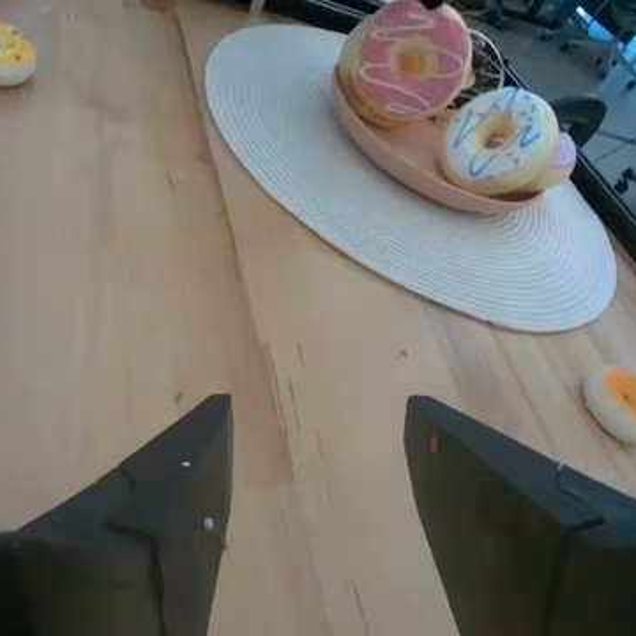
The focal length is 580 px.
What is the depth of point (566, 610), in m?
0.061
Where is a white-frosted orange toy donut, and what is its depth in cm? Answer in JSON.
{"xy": [620, 398], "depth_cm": 33.2}
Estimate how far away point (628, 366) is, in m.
0.389
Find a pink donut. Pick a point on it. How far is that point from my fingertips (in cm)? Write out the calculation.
Where the fingertips would meet: at (329, 422), depth ≈ 10.9 cm
Pink donut: at (412, 68), depth ≈ 40.7 cm
Ahead = object depth − fingertip depth = 40.7 − 10.9 = 29.8 cm
Right of the fingertips ≈ 8.8 cm
Down from the fingertips ≈ -20.0 cm
Straight-line distance = √(ahead² + right² + down²) = √(29.8² + 8.8² + (-20.0)²) = 37.0 cm
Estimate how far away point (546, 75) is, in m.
3.541
